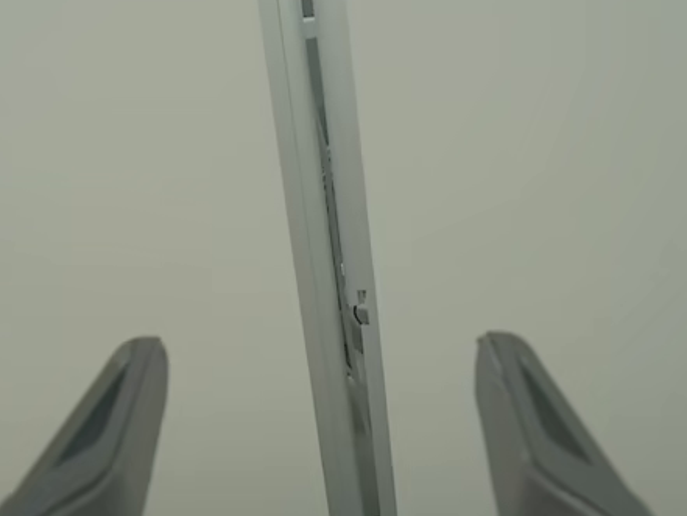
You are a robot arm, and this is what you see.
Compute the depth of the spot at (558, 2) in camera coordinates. 642 millimetres.
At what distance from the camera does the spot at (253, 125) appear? 727 millimetres.
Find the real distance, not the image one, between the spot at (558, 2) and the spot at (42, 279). 582 millimetres.
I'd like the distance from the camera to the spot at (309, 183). 727 millimetres.
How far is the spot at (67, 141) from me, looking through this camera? 781 millimetres.
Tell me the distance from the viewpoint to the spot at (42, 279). 826 millimetres.
